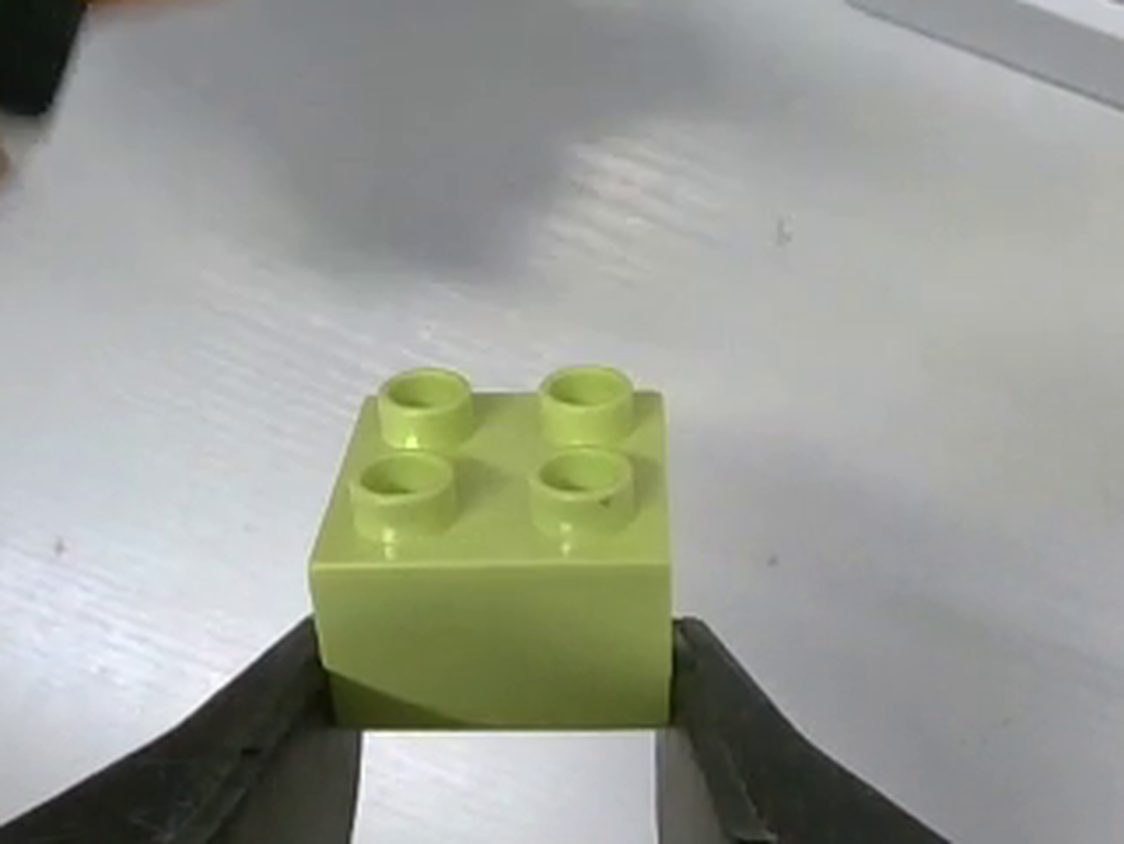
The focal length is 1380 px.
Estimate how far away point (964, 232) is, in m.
0.253
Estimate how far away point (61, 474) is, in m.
0.284
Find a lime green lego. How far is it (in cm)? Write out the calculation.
Pixel: (495, 541)
Edges: (316, 548), (667, 548)
Span in pixels = 667 - 316 = 351 px
True span ≈ 3.1 cm
Distance from the camera = focal length · true span / span in pixels = 1380 · 3.1 / 351 = 12.2 cm
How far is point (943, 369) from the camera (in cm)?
25.6
